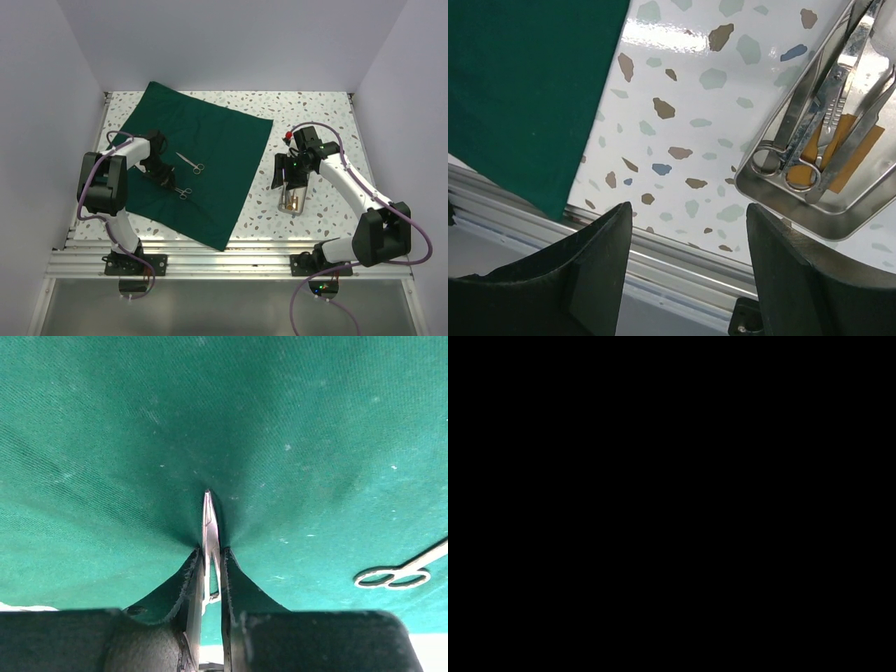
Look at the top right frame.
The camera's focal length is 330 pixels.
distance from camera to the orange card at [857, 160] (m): 0.21
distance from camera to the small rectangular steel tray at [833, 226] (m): 0.23
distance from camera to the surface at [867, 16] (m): 0.16
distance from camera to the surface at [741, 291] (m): 0.33
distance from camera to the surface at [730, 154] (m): 0.25
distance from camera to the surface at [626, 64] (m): 0.24
